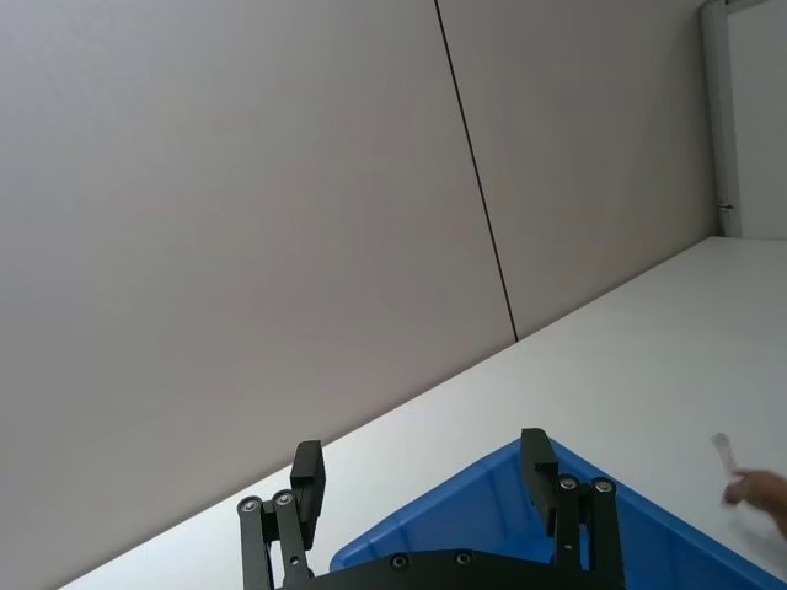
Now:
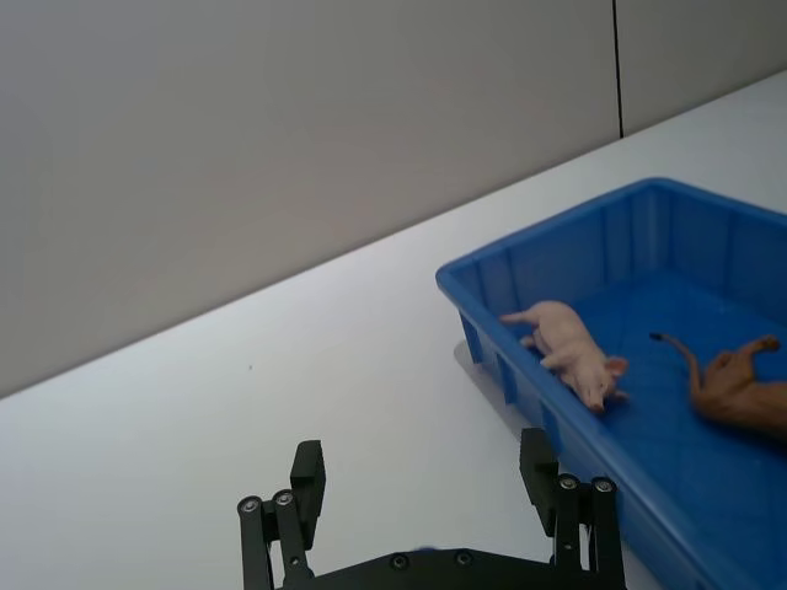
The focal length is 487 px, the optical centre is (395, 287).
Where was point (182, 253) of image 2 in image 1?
[70, 506]
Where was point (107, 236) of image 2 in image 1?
out of view
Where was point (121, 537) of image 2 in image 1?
out of view
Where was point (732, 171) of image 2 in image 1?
[610, 385]
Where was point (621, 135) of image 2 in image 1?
[516, 338]
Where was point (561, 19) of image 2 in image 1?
[450, 248]
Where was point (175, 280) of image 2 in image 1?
[58, 537]
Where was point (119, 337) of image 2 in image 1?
out of view
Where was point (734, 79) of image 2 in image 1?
[605, 281]
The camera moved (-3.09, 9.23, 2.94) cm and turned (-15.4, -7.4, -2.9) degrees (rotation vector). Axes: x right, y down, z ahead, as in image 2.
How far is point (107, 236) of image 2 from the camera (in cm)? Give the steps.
Match in image 1: out of view, so can't triangulate
Depth by eye: about 45.4 cm
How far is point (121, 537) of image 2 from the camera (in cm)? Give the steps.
Match in image 1: out of view, so can't triangulate
Depth by eye: about 28.7 cm
